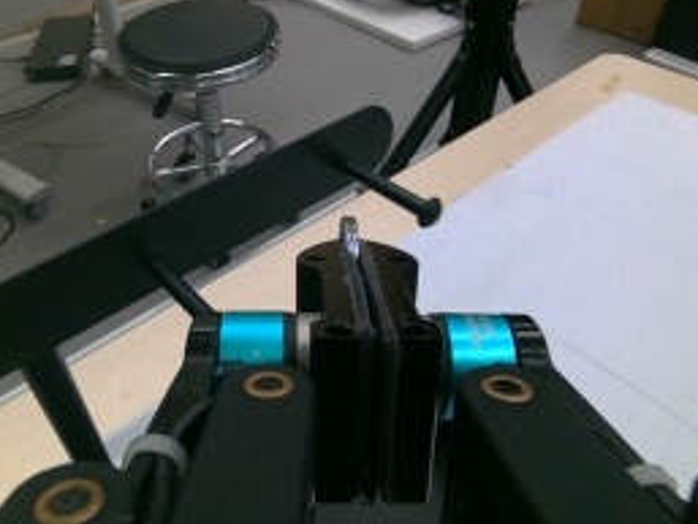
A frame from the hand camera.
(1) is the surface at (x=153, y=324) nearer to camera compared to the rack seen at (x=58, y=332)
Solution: no
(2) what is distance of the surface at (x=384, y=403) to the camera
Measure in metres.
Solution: approx. 0.081 metres
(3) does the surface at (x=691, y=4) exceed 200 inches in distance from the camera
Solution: no
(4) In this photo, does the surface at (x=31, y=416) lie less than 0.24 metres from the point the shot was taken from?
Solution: no
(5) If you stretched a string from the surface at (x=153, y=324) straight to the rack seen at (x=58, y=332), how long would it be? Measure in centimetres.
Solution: approx. 25.8 centimetres
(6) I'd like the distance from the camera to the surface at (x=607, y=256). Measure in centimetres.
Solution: approx. 43.0 centimetres
